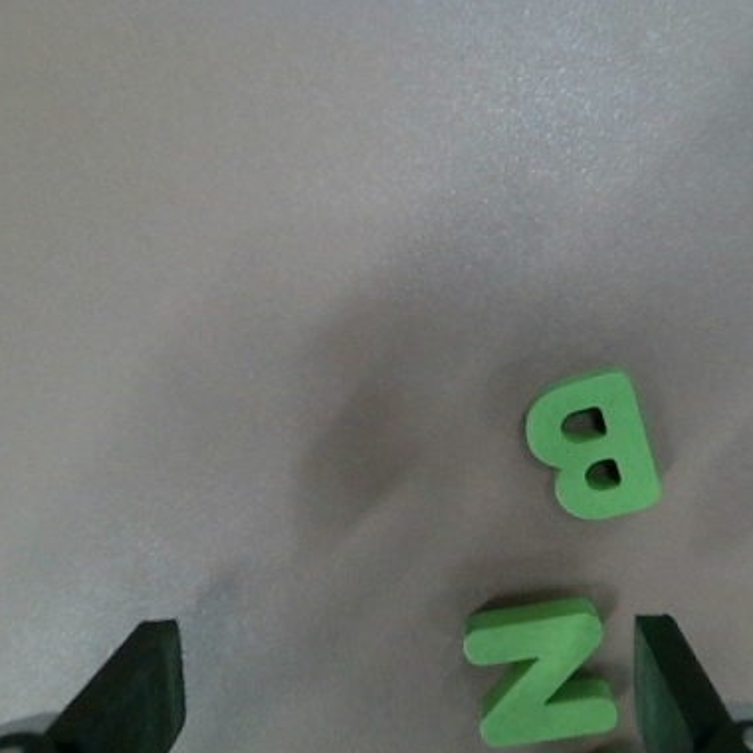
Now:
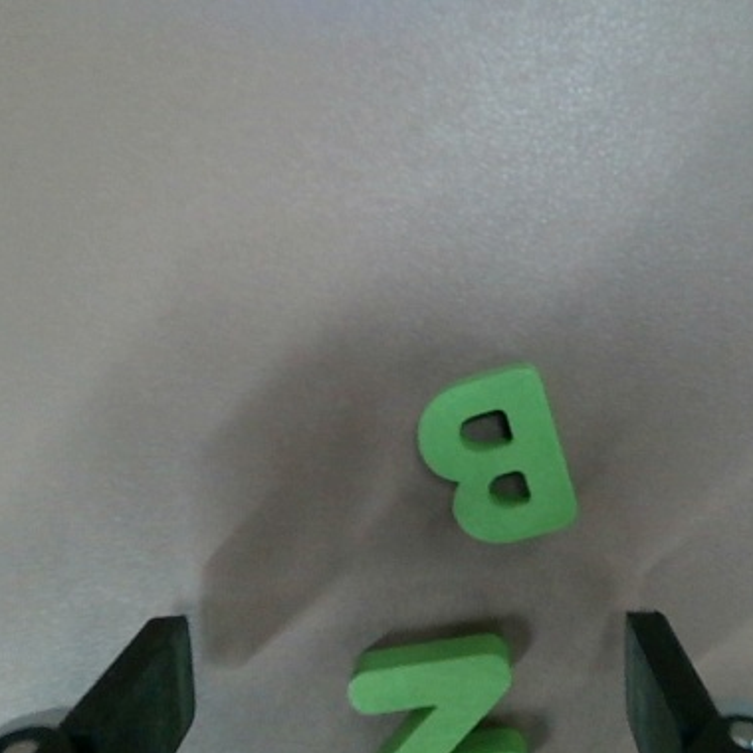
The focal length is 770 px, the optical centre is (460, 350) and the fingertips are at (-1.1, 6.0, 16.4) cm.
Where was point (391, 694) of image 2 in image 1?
[499, 648]
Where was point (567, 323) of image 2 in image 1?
[646, 328]
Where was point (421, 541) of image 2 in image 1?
[524, 516]
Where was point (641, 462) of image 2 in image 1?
[713, 452]
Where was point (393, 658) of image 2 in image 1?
[500, 618]
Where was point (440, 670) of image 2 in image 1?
[541, 628]
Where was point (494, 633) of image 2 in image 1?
[585, 596]
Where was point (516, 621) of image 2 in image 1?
[605, 585]
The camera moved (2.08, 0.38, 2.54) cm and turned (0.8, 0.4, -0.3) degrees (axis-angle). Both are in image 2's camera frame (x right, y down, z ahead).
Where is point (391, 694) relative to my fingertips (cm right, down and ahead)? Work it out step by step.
Same point in image 1: (499, 648)
Lens distortion: small
With the camera's turn undone = (499, 648) rotated by (-0.8, -0.4, 0.3) degrees = (492, 661)
Parallax in x = 492 - 391 = 101 px
Pixels from centre = 492 - 460 = 32 px
Depth = (focal length * move right - pixels from centre * move ahead) / parallax = (770 * 2.08 - 32 * 2.54) / 101 = (1601.6 - 81.28) / 101 = 1520.32 / 101 = 15.1 cm
Right of the camera = (x - centre x) * depth / focal length = (391 - 460) * 15.1 / 770 = -1.4 cm
Down from the camera = (y - centre y) * depth / focal length = (694 - 350) * 15.1 / 770 = 6.7 cm
Offset = (right, down, depth) - fingertips = (-1.4, 6.7, 15.1) - (-1.1, 6.0, 16.4) = (-0.3, 0.7, -1.3) cm
Would the fingertips close on that exact spot? yes
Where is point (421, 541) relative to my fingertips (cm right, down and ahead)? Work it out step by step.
Same point in image 1: (524, 516)
Lens distortion: small
With the camera's turn undone = (524, 516) rotated by (-0.8, -0.4, 0.3) degrees = (518, 528)
Parallax in x = 518 - 421 = 97 px
Pixels from centre = 518 - 460 = 58 px
Depth = (focal length * move right - pixels from centre * move ahead) / parallax = (770 * 2.08 - 58 * 2.54) / 97 = (1601.6 - 147.32) / 97 = 1454.28 / 97 = 15.0 cm
Right of the camera = (x - centre x) * depth / focal length = (421 - 460) * 15.0 / 770 = -0.8 cm
Down from the camera = (y - centre y) * depth / focal length = (541 - 350) * 15.0 / 770 = 3.7 cm
Offset = (right, down, depth) - fingertips = (-0.8, 3.7, 15.0) - (-1.1, 6.0, 16.4) = (0.3, -2.3, -1.4) cm
Would the fingertips close on that exact spot? no
